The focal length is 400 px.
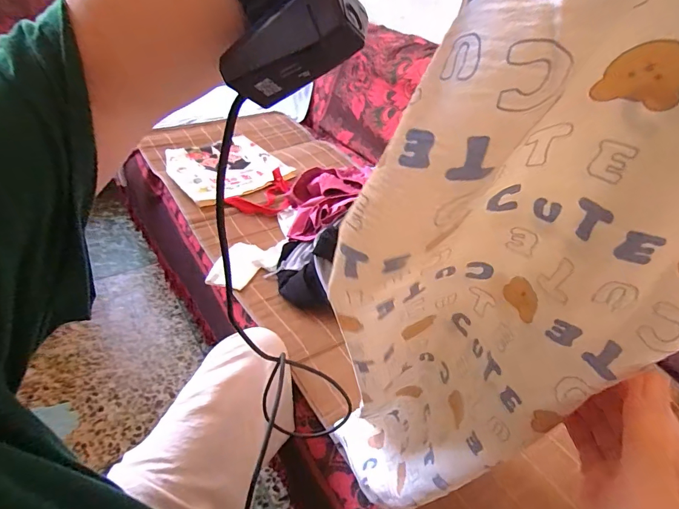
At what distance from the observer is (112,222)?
1.595m

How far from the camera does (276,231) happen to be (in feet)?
3.312

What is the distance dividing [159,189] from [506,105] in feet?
4.069

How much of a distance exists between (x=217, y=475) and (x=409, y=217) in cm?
52.4

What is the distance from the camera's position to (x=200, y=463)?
0.536 meters

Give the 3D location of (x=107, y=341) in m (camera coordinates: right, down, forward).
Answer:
(-0.695, 0.259, 1.189)

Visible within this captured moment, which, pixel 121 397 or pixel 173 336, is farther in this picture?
pixel 173 336

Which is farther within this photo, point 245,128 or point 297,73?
point 245,128

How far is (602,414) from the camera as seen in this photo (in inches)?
10.22

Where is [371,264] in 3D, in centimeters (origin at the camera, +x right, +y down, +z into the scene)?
(1.8, 0.5, 22.0)

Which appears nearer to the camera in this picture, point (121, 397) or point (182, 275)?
point (121, 397)

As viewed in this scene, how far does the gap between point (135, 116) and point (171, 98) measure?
0.023 meters

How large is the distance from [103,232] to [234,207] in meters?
0.809

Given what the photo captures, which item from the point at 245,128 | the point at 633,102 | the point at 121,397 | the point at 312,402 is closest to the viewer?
the point at 633,102

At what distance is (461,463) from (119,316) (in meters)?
1.225

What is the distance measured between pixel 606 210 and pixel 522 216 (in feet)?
0.163

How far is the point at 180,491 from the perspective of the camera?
20.13 inches

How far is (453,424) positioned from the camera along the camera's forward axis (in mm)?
352

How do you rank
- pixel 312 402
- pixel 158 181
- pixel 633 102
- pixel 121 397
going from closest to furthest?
pixel 633 102, pixel 312 402, pixel 121 397, pixel 158 181

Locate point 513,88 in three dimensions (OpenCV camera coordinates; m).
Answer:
(0.063, -0.060, 0.144)

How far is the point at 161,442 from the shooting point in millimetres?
530

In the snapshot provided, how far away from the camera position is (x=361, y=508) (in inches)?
21.82

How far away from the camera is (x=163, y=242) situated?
4.174 feet
